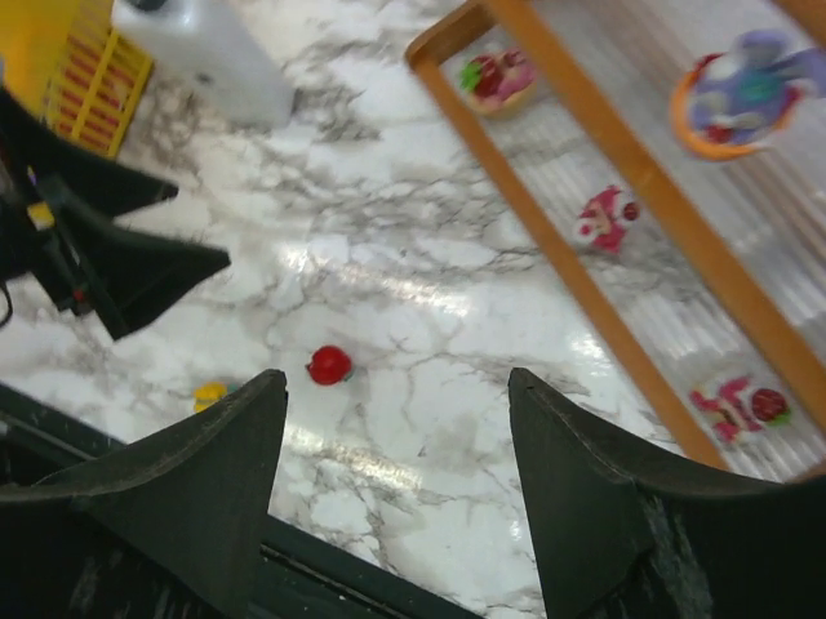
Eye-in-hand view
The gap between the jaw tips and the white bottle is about 36.8cm.
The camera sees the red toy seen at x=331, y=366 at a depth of 43.3cm.
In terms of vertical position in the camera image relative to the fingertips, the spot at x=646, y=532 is further down.
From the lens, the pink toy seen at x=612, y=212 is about 37.0cm away.
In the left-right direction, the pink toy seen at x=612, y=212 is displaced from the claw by 15.1cm right.
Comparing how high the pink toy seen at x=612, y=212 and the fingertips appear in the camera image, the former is higher.
